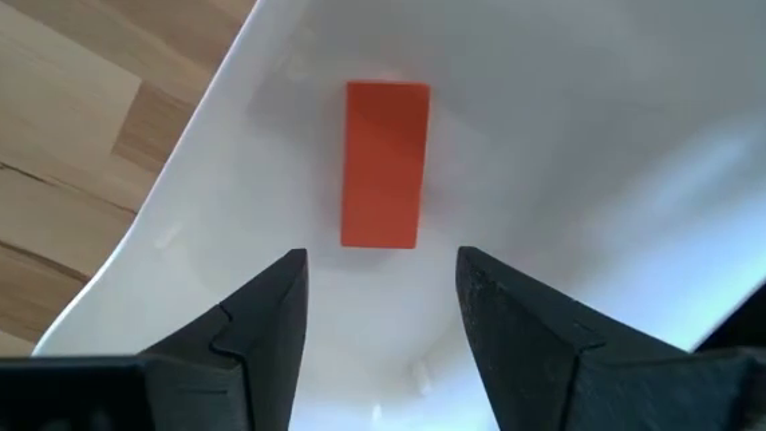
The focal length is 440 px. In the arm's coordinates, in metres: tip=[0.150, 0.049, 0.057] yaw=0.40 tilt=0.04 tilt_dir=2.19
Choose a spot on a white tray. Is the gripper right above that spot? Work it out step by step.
White tray: at (552, 125)
Going straight down, the gripper lands at: (377, 196)
Error right in the picture ≈ 0.068 m
Error up in the picture ≈ 0.023 m
Picture right, in the arm's axes = (cos(yaw), sin(yaw)) = (cos(0.40), sin(0.40)) = (0.921, 0.389)
Picture up, in the arm's axes = (-sin(yaw), cos(yaw)) = (-0.389, 0.921)
Move = error right × picture right + error up × picture up = 0.068 × (0.921, 0.389) + 0.023 × (-0.389, 0.921) = (0.054, 0.048) m
Goal = tip + move = (0.150, 0.049) + (0.054, 0.048) = (0.204, 0.097) m
Distance to move = √(0.054² + 0.048²) = 0.072 m
Lined up (within 0.02 m)? 0.072 ≥ 0.02, so no
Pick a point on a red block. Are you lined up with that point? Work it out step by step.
Red block: at (385, 165)
Going straight down, the gripper lands at: (377, 196)
Error right in the picture ≈ 0.002 m
Error up in the picture ≈ 0.011 m
Picture right, in the arm's axes = (cos(yaw), sin(yaw)) = (cos(0.40), sin(0.40)) = (0.921, 0.389)
Picture up, in the arm's axes = (-sin(yaw), cos(yaw)) = (-0.389, 0.921)
Move = error right × picture right + error up × picture up = 0.002 × (0.921, 0.389) + 0.011 × (-0.389, 0.921) = (-0.002, 0.011) m
Goal = tip + move = (0.150, 0.049) + (-0.002, 0.011) = (0.148, 0.060) m
Distance to move = √((-0.002)² + 0.011²) = 0.011 m
Lined up (within 0.02 m)? 0.011 < 0.02, so yes
